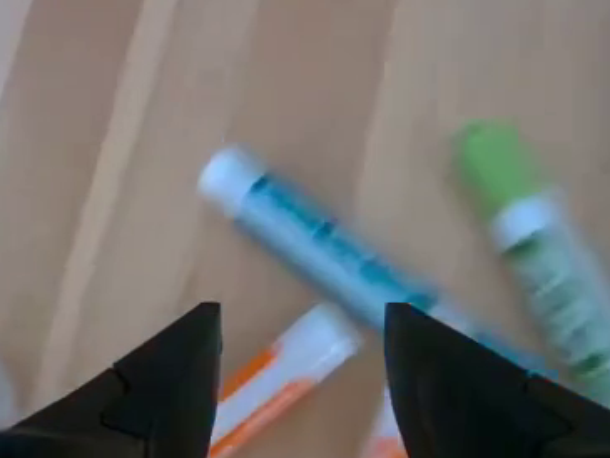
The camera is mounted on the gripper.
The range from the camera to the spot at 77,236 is seven inches.
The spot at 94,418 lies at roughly two inches from the camera.
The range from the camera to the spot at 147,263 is seven inches.
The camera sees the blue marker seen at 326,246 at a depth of six inches.
